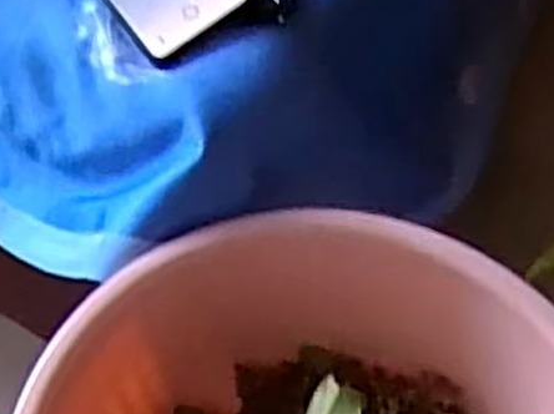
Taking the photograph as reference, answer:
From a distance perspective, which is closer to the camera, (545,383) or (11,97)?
(545,383)

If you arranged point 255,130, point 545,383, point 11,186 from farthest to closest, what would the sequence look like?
point 11,186 > point 255,130 > point 545,383

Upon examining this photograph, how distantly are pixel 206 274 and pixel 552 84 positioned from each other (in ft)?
2.165

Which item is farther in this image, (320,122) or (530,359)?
(320,122)

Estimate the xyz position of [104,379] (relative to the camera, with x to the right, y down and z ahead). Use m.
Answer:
(-0.103, 0.103, 0.569)

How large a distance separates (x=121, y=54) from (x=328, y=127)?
151mm

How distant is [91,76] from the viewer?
1.975 ft

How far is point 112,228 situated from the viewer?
22.60 inches

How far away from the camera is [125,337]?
57.5cm

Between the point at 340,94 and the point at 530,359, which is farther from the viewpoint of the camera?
the point at 340,94

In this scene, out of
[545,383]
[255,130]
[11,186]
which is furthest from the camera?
[11,186]

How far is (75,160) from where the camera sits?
0.628 m

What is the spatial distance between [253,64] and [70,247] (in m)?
0.168

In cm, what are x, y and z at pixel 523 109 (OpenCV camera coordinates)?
(28.1, -11.2, 114.0)

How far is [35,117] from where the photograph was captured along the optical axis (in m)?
0.635

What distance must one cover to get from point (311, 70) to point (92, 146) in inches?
5.94

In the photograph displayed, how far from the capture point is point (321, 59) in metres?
0.641

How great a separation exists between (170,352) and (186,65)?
17.9 cm

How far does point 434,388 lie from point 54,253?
0.856 ft

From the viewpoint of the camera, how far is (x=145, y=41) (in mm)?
594

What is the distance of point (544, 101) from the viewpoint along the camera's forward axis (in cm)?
113.2

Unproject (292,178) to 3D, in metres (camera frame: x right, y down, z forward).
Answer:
(0.010, -0.018, 0.640)

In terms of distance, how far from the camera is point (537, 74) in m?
1.127
